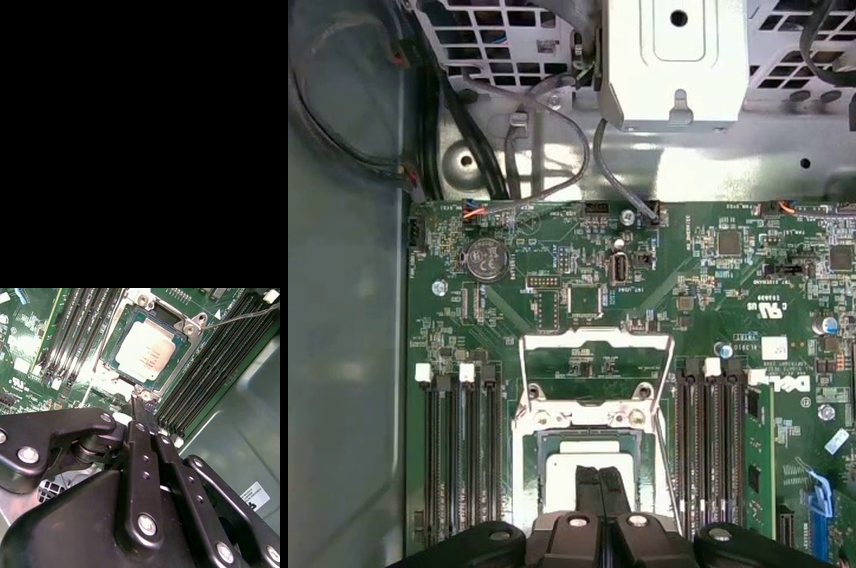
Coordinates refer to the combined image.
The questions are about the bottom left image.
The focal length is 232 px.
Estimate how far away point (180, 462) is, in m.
0.11
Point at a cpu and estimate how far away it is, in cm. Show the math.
Position in the image: (146, 349)
Opposite edges: (130, 375), (161, 326)
Apparent size = √((161 − 130)² + (375 − 326)²) = 58 px
Real size ≈ 4.8 cm
Depth = focal length × real size ÷ apparent size = 232 × 4.8 ÷ 58 = 19.2 cm
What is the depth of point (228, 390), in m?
0.23
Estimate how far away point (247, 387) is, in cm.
20.9
